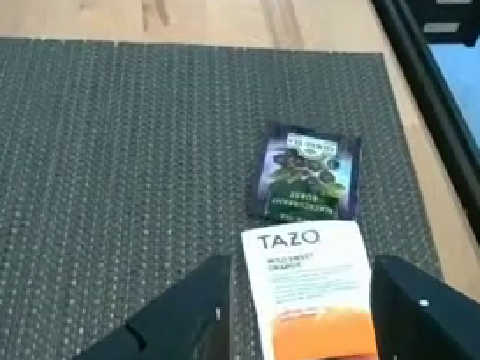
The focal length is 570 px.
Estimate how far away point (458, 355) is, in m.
0.074
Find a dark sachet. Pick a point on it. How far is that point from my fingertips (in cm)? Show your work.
Where the fingertips would meet: pixel (306, 285), depth ~ 11.0 cm
Dark sachet: pixel (305, 188), depth ~ 35.1 cm
Ahead = object depth - fingertip depth = 35.1 - 11.0 = 24.1 cm
Right of the fingertips ~ 2.2 cm
Down from the fingertips ~ -1.7 cm
Distance = sqrt(ahead**2 + right**2 + down**2) = sqrt(24.1**2 + 2.2**2 + (-1.7)**2) = 24.3 cm
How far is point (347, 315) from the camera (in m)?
0.300
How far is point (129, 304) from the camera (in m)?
0.295
